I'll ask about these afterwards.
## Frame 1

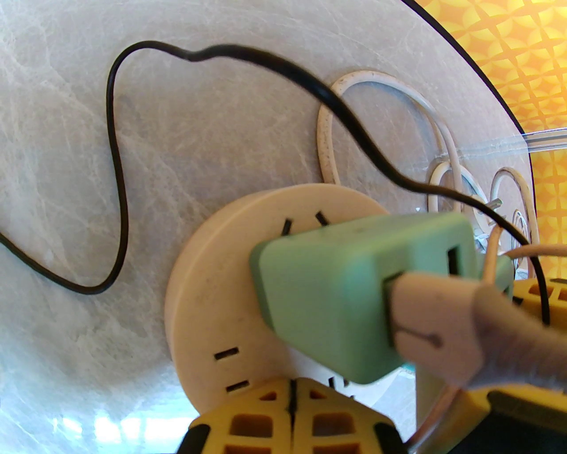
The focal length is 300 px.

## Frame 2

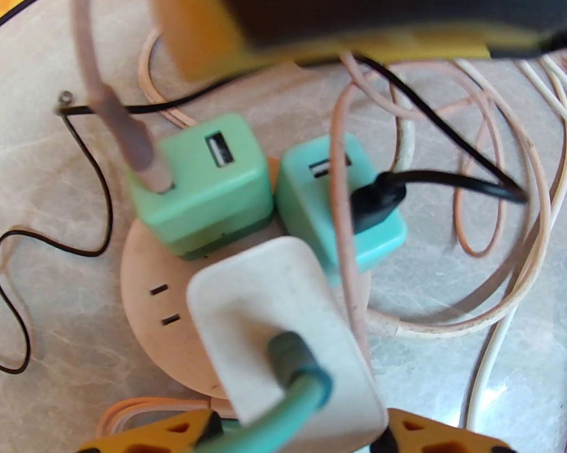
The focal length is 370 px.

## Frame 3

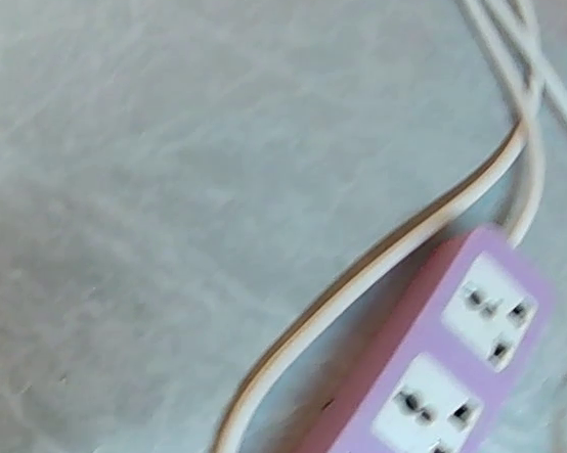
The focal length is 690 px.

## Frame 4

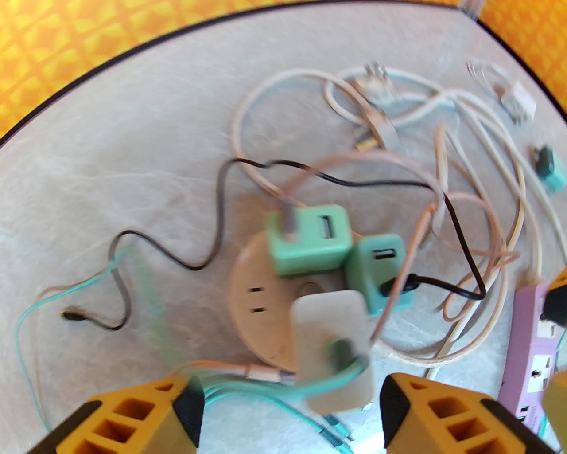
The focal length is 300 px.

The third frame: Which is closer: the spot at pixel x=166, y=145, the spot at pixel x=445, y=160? spot at pixel x=166, y=145
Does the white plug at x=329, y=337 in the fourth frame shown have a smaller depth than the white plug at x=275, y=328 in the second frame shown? No
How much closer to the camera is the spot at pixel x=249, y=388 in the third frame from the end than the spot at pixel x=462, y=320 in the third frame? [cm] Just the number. 17.6
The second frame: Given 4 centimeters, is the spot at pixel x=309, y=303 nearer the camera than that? No
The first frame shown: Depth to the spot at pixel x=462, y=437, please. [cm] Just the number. 4.0
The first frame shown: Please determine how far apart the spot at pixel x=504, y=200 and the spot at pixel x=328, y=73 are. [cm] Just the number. 29.2
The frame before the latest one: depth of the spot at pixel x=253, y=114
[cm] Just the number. 27.8
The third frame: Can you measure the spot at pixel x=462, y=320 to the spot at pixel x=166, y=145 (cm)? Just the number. 13.0
